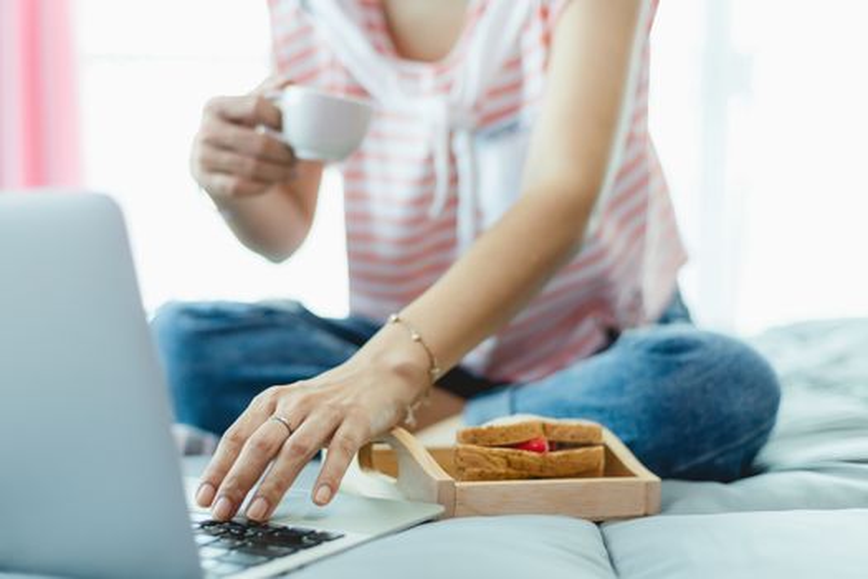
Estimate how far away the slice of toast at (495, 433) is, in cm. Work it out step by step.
Endpoints: (456, 439), (544, 430)
True size ≈ 6.4 cm
Size in pixels = √((544 - 456)² + (439 - 430)²) = 88 px
Focal length ≈ 1920 px
Depth = focal length × true size / size in pixels = 1920 × 6.4 / 88 = 139.6 cm
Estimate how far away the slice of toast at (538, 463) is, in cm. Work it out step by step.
Endpoints: (455, 462), (605, 462)
True size ≈ 10.7 cm
Size in pixels = 605 - 455 = 150 px
Depth = focal length × true size / size in pixels = 1920 × 10.7 / 150 = 137.0 cm
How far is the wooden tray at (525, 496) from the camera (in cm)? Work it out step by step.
Endpoints: (359, 473), (659, 481)
True size ≈ 21.0 cm
Size in pixels = √((659 - 359)² + (481 - 473)²) = 300 px
Depth = focal length × true size / size in pixels = 1920 × 21.0 / 300 = 134.4 cm
